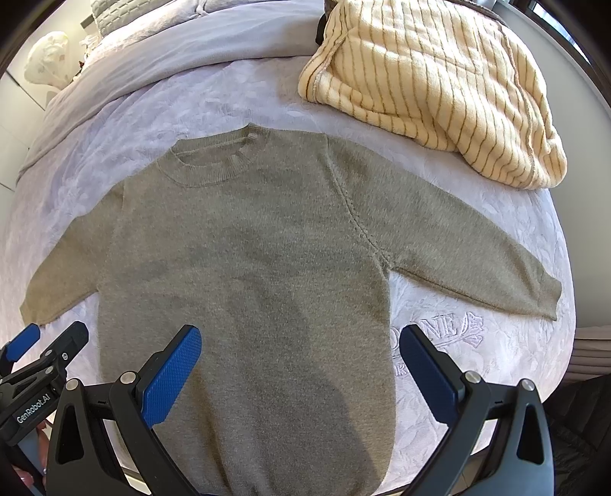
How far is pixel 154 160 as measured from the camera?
29.9 centimetres

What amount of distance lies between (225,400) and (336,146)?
336 mm

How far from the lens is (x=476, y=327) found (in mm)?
226

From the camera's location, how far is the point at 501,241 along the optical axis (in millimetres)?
247

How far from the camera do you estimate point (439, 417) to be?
0.061 m

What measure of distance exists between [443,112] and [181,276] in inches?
15.53

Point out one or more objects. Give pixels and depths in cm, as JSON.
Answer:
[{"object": "cream striped garment", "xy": [432, 76], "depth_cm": 19.4}]

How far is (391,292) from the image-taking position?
0.243 meters

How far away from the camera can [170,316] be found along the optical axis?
0.251 meters

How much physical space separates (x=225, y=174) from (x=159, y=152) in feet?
0.485

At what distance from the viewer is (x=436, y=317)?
23.3 cm

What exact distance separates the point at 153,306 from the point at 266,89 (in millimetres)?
377

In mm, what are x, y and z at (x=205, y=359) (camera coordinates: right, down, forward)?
(-105, 114, 234)

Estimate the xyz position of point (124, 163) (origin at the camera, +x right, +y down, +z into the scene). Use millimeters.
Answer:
(-311, -169, 311)

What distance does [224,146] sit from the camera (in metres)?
0.295

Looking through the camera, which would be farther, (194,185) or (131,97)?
(131,97)

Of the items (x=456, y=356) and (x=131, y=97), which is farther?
(x=131, y=97)

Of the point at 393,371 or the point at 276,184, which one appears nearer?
the point at 393,371
